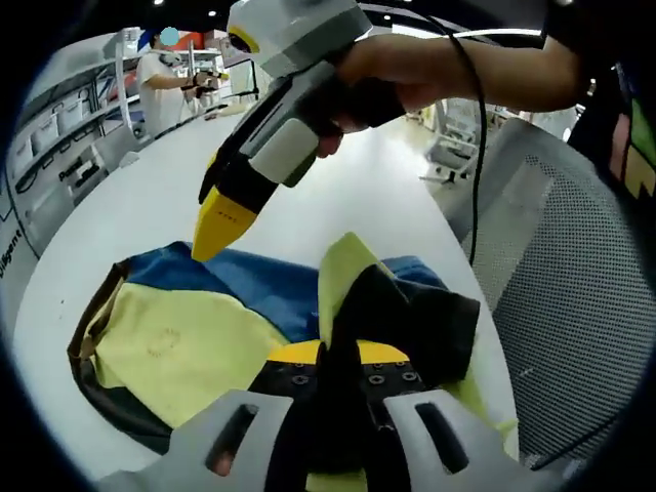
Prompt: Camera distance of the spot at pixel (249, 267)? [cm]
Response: 17.8

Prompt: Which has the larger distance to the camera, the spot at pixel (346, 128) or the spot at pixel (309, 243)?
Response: spot at pixel (309, 243)

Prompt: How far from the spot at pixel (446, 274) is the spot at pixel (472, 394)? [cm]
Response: 11.4

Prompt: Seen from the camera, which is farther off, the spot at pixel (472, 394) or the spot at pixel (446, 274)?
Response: spot at pixel (446, 274)

